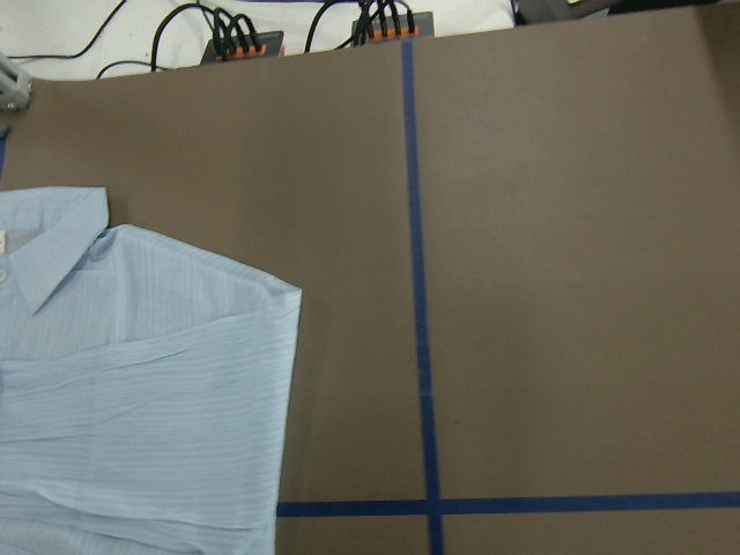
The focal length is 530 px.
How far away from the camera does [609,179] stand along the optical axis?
0.431 m

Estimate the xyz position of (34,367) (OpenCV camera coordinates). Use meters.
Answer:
(-0.285, 0.077, 0.450)

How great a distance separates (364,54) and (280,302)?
0.247 metres

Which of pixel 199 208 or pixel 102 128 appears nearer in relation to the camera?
pixel 199 208

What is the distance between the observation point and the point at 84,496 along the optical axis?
1.337 feet

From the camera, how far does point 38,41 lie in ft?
2.305

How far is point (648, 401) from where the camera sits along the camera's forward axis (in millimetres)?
378

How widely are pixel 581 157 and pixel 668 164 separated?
6.8cm

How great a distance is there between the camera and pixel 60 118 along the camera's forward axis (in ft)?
1.721

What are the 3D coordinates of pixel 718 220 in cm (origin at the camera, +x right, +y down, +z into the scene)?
(26.6, -4.3, 40.9)

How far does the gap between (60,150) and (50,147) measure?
0.013m

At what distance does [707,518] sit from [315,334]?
0.300m

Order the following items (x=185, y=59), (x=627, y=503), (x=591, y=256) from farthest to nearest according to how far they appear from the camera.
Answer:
(x=185, y=59) → (x=591, y=256) → (x=627, y=503)

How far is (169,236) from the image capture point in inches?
18.52

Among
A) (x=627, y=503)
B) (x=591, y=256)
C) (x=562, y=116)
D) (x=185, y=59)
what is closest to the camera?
(x=627, y=503)

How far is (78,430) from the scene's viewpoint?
0.428 m

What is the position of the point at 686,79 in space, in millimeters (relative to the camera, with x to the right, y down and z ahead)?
(264, -165, 448)

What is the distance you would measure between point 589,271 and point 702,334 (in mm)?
89

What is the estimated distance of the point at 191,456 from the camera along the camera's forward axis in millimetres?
406

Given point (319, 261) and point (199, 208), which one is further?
point (199, 208)

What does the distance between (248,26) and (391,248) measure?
325mm

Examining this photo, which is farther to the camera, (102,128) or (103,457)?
(102,128)

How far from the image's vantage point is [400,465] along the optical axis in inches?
15.27
